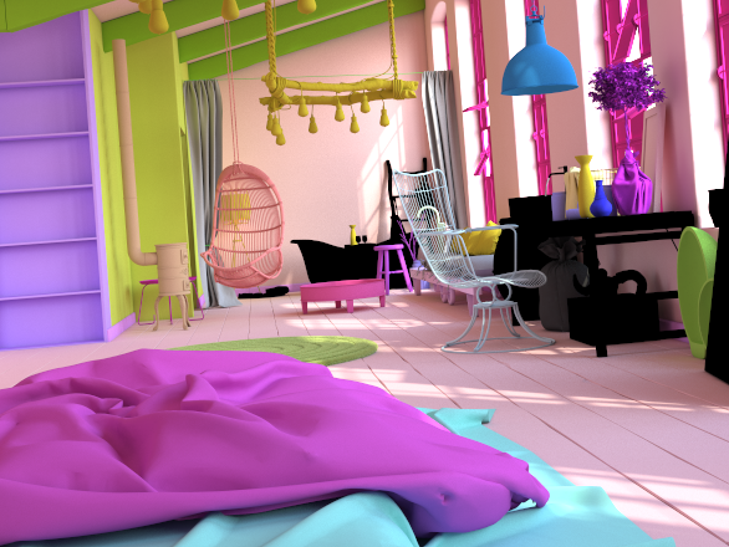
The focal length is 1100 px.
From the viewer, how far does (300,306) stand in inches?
493

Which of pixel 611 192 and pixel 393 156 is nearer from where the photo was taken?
pixel 611 192

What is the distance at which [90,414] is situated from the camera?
3.20m

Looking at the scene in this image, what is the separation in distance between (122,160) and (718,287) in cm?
662

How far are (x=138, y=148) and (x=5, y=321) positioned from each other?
2.77 m

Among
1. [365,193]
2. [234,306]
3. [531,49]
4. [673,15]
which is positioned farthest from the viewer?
[365,193]

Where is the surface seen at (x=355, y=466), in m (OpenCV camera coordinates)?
(-0.02, 0.46, 2.65)

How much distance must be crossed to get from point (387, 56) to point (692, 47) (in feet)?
30.6

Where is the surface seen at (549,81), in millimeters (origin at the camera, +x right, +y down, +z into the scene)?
(1210, -1259, 7138)

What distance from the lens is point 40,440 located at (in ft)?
9.52

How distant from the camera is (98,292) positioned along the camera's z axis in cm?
1009

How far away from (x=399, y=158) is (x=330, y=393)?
1250cm

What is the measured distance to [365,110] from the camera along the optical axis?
10.8 m

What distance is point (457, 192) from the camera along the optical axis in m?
13.6

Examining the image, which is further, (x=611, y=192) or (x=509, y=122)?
(x=509, y=122)

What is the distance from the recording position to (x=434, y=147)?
13.8 meters

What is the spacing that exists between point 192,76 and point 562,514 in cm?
1269

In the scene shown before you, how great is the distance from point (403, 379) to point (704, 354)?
1.65 metres

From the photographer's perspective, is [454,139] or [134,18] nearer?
[134,18]

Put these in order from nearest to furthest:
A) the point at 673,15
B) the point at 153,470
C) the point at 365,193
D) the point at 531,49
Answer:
1. the point at 153,470
2. the point at 673,15
3. the point at 531,49
4. the point at 365,193

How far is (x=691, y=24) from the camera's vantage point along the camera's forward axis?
644 cm

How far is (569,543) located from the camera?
2916mm

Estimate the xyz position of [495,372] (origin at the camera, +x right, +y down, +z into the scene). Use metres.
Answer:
(0.73, 0.55, 6.16)
